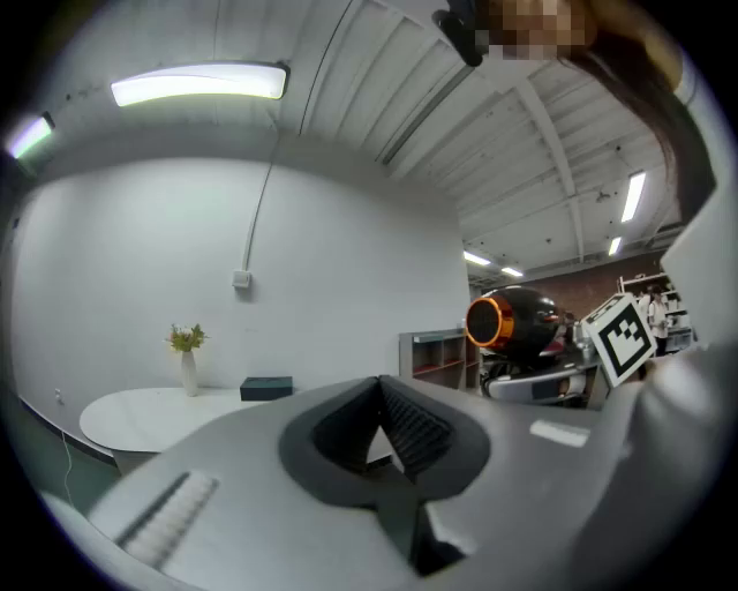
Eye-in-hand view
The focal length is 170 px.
Operator: Is point 309,335 less than 0.41 meters from the camera?
Robot: Nope.
Operator: the depth at point 421,296? [m]
Robot: Roughly 1.31 meters.
Operator: Please compare point 392,194 and point 331,254 and say which is nearer to the camera.
Robot: Point 331,254.
Operator: How far off is point 514,180 from whoever took this picture? [m]
Robot: Roughly 1.34 meters.
Operator: i need the depth for point 422,207
[m]
Robot: Roughly 1.50 meters.
Operator: Range to point 438,374? [m]
Robot: Roughly 1.22 meters.
Operator: how far apart point 421,296 and point 438,374
[m]
Robot: Roughly 0.63 meters.
